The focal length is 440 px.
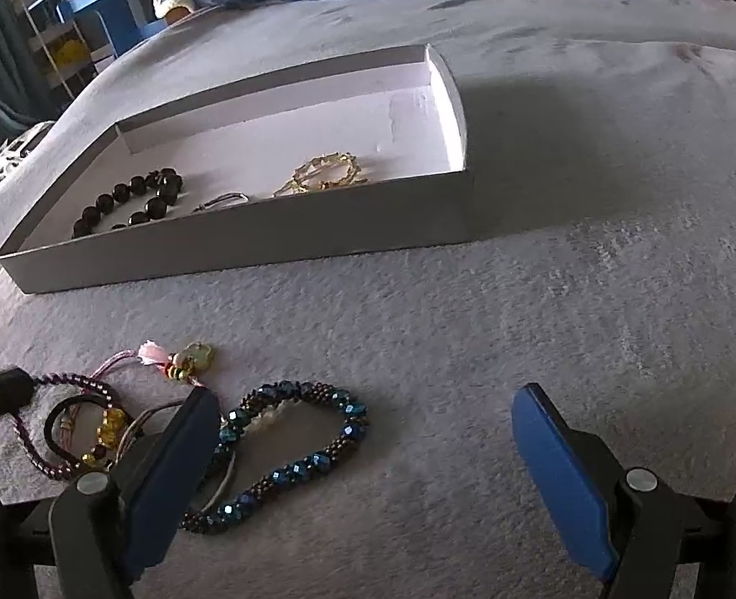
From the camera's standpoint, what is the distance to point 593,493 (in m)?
0.070

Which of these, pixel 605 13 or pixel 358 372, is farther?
pixel 605 13

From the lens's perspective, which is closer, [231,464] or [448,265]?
[231,464]

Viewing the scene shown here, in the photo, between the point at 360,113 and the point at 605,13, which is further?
the point at 605,13

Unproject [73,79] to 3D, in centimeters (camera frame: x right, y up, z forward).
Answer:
(-147.5, 107.9, 164.1)

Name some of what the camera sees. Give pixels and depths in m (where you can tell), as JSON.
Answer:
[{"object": "blue bead bracelet", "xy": [296, 458]}, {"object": "grey blanket", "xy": [690, 275], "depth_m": 0.149}, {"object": "dark purple bead bracelet", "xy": [70, 383]}]

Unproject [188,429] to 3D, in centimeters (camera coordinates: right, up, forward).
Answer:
(-4.2, -3.1, 9.4)

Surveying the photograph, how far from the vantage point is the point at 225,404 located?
0.155 m

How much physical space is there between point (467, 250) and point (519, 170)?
0.070 metres

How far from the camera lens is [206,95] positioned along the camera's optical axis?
32.3 cm

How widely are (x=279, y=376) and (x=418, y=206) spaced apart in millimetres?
86

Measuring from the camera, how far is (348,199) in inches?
6.86

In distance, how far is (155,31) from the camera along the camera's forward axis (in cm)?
154.3

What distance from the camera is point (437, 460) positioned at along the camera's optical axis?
126 millimetres

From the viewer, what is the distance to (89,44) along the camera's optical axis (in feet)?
5.363

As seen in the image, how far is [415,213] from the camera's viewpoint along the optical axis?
0.584 ft

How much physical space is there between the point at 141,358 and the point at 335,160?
152 mm

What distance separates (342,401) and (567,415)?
0.073 meters
